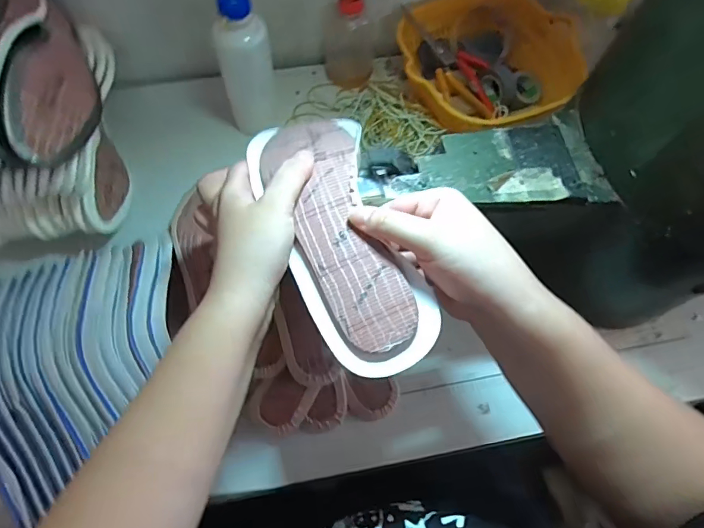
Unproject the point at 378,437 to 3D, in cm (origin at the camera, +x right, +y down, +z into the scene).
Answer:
(2.6, 17.1, 43.8)

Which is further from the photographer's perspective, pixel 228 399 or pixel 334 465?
pixel 334 465

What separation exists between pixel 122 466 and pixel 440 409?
0.991 ft

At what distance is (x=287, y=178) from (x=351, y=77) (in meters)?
0.345

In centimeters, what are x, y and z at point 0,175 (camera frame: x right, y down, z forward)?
(-30.3, -7.6, 38.3)

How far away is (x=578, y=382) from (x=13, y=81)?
1.509 ft

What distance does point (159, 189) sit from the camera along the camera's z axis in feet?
2.002

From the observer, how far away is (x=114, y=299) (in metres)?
0.423

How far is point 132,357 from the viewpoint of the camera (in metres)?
0.412

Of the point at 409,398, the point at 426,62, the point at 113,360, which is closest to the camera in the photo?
the point at 113,360

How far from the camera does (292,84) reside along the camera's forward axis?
23.61 inches

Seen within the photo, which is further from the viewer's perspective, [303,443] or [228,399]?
[303,443]

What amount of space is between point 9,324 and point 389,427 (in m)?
0.361

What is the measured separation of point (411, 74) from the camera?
51.1 cm

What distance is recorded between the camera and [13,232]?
43.6 cm

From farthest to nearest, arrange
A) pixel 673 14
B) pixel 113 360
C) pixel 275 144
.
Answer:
pixel 113 360, pixel 275 144, pixel 673 14

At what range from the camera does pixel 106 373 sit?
40.4 cm

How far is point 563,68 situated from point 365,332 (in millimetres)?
485

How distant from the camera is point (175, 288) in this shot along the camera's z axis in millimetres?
443

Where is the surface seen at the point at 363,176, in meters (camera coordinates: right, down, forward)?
(0.009, -0.067, 0.338)

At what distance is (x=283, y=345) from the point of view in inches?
16.70

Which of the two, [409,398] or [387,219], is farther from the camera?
[409,398]

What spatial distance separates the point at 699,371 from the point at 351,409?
383 mm
